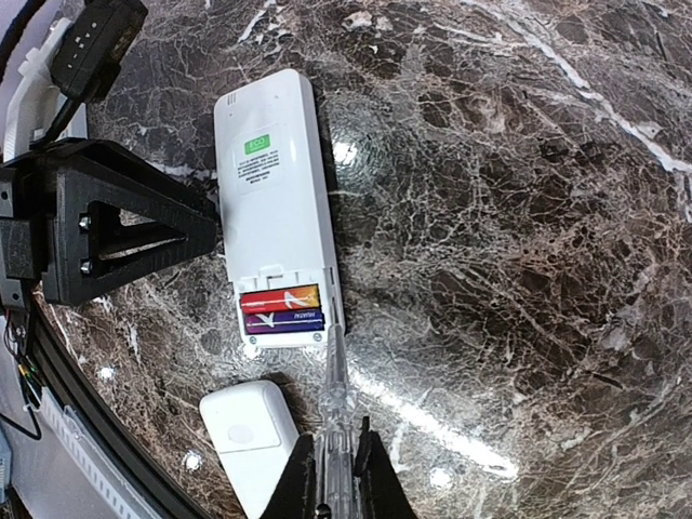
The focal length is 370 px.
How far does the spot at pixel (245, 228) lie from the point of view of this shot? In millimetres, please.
~176 mm
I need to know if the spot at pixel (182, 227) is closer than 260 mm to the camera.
yes
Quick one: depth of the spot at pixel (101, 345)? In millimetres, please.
~255 mm
